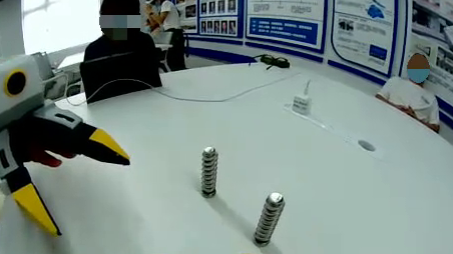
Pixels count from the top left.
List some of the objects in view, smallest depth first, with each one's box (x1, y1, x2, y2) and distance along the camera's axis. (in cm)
silver metal spring: [254, 192, 285, 246]; 15.0 cm
silver metal spring: [201, 147, 218, 198]; 21.5 cm
white power adapter: [292, 80, 312, 116]; 40.9 cm
black laptop: [80, 51, 161, 103]; 50.5 cm
gray mesh chair: [149, 32, 172, 73]; 216.0 cm

